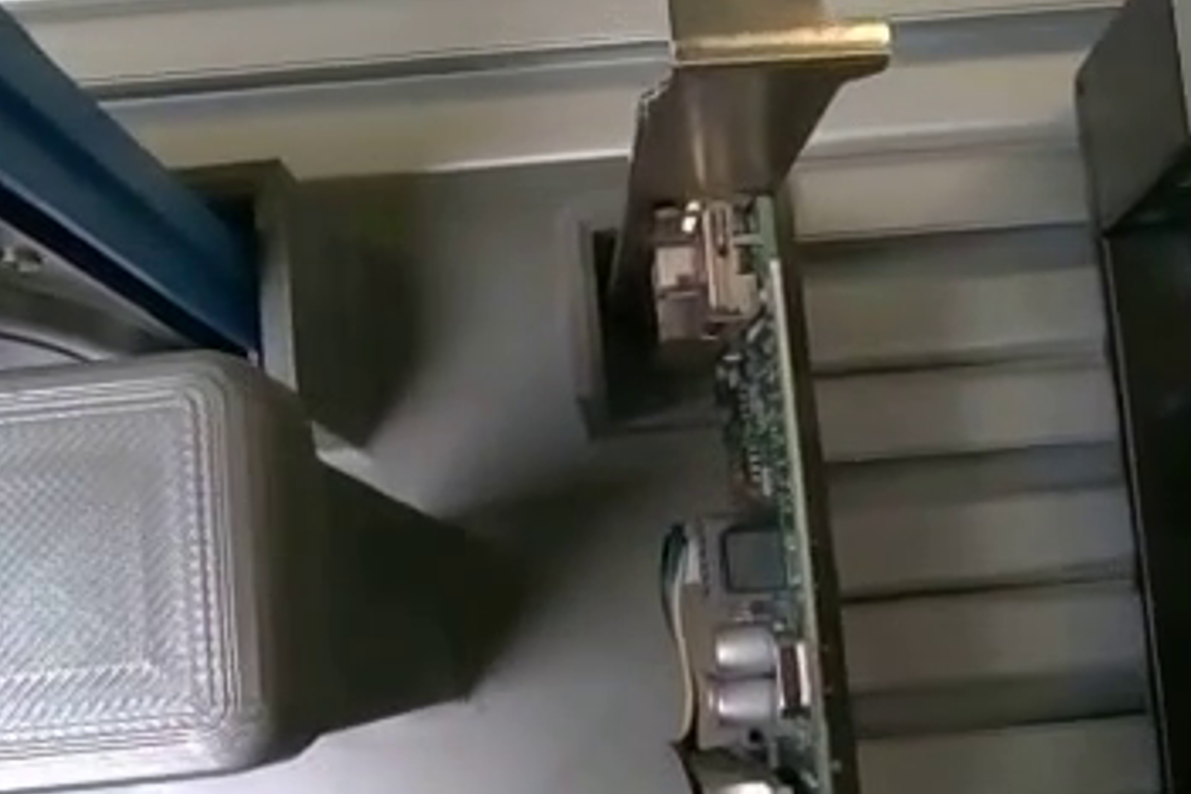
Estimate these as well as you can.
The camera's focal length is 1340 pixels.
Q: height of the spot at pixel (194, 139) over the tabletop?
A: 0 millimetres.
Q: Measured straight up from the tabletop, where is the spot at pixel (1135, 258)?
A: 15 millimetres.
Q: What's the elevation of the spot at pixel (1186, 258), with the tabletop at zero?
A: 18 millimetres.
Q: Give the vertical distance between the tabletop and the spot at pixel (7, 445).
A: 143 millimetres.
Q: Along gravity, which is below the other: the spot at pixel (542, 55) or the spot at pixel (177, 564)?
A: The spot at pixel (542, 55).
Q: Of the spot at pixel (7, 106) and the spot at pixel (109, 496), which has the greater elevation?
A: The spot at pixel (109, 496).
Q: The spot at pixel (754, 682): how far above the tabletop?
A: 71 millimetres.
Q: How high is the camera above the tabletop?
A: 230 millimetres.
